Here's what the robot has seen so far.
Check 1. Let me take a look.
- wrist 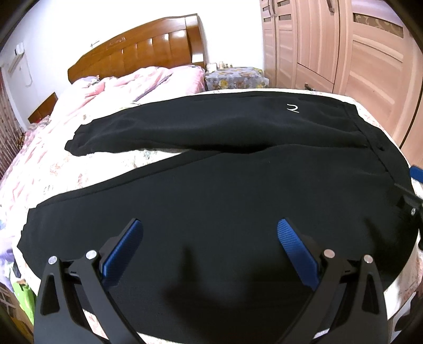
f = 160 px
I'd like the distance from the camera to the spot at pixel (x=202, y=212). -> 180 mm
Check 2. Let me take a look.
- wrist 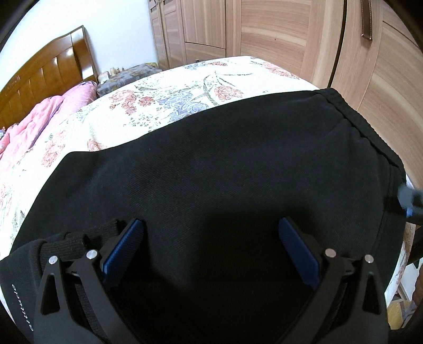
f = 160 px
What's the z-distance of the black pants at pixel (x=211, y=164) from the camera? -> 128 mm
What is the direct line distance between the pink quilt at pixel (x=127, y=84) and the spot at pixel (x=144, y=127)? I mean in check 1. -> 995 mm
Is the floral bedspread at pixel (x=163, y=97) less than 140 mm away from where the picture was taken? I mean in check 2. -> no
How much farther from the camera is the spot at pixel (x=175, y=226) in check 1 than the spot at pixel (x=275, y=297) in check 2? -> 97 mm
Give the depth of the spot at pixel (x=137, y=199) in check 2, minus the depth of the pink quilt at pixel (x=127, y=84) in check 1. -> -831 mm
